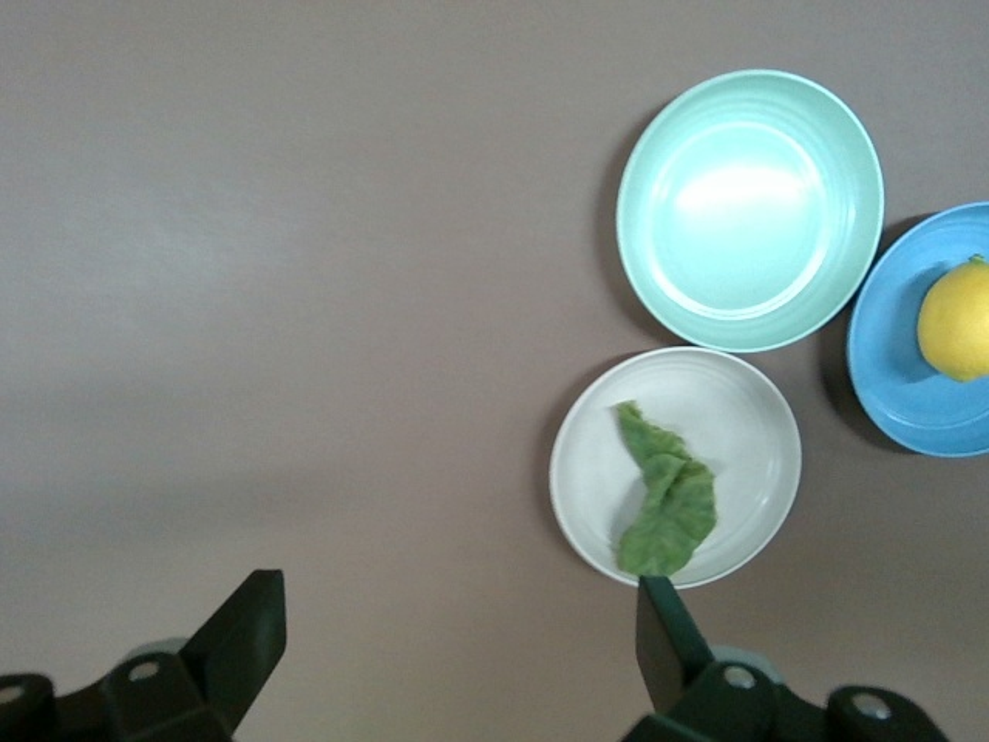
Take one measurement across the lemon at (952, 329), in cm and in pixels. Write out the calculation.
Physical size ≈ 8.1 cm
Edges: (952, 269), (952, 377)
Apparent size = 377 - 269 = 108 px
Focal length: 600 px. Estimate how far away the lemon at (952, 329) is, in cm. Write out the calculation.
Depth = focal length × physical size / apparent size = 600 × 8.1 / 108 = 45.0 cm
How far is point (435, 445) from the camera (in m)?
0.474
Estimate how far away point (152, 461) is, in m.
0.461
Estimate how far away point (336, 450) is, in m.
0.469
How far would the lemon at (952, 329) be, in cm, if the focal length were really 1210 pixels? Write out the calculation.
Depth = focal length × physical size / apparent size = 1210 × 8.1 / 108 = 90.8 cm
